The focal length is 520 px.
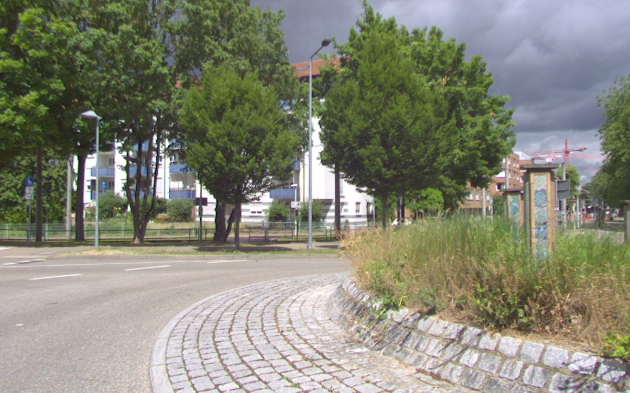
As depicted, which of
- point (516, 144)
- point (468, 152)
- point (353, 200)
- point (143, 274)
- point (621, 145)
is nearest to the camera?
point (143, 274)

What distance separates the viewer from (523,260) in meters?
4.11

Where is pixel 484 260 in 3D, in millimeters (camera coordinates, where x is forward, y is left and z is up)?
(4631, -1470, -542)

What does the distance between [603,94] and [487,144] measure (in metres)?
51.9

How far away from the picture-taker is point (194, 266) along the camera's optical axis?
16.2 metres

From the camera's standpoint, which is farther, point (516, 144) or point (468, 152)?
point (516, 144)

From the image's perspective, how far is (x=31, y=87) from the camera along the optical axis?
23848 millimetres

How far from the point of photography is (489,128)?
2759 cm

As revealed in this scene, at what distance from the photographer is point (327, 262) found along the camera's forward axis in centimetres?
1826

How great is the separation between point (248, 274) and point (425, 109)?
36.2ft

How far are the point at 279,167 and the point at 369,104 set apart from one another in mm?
4433

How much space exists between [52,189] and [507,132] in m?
31.0

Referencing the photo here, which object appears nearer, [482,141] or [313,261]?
[313,261]

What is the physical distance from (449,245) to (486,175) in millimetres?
24183

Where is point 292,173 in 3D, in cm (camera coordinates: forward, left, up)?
(1988, 87, 83)

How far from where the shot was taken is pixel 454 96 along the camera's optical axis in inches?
1135

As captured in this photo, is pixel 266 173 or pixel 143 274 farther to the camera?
pixel 266 173

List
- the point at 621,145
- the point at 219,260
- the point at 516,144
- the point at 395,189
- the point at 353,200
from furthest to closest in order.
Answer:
the point at 621,145, the point at 353,200, the point at 516,144, the point at 395,189, the point at 219,260

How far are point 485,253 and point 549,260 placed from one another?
521mm

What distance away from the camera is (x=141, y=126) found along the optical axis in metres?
23.8

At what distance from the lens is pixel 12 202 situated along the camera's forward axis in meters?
36.3

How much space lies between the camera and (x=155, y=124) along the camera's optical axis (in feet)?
81.8

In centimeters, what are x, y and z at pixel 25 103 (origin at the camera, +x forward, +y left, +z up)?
(1960, 1112, 347)
